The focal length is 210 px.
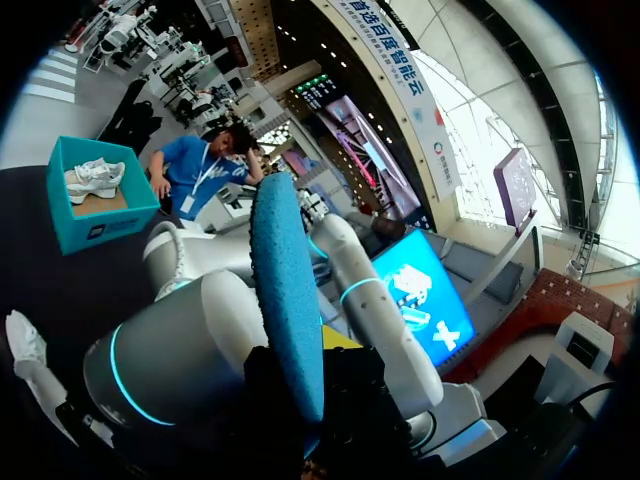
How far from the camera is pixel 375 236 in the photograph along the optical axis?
232.18 inches

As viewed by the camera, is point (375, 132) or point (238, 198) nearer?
point (238, 198)

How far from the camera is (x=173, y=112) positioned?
353.9 cm

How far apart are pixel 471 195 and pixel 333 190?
4071 millimetres

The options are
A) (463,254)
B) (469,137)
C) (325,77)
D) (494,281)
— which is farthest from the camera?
(325,77)

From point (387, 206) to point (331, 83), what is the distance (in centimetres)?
421.6

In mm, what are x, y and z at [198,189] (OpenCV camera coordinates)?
(-778, -361, 1187)

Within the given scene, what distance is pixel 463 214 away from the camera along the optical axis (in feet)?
17.578

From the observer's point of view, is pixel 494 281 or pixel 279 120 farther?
pixel 279 120

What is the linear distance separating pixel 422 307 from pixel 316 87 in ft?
21.487

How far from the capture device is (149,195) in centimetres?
54.5

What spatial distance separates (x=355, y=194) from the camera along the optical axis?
5.822 metres

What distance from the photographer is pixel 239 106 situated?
534.4cm

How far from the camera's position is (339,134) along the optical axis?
5506mm

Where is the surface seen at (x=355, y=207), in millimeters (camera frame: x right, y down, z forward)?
(1061, -1064, 5893)

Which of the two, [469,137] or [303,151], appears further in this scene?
[303,151]

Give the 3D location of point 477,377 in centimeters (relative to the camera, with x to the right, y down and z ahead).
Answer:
(173.2, 144.1, 145.7)

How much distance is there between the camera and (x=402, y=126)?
4.557 m

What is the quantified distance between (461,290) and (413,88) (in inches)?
201.18

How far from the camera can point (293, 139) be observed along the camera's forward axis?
5.611 m

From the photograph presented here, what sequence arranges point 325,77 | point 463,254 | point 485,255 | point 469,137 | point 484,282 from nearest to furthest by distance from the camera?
point 484,282
point 485,255
point 463,254
point 469,137
point 325,77

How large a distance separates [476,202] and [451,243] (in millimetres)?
2662

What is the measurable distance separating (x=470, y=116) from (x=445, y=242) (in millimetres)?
3368
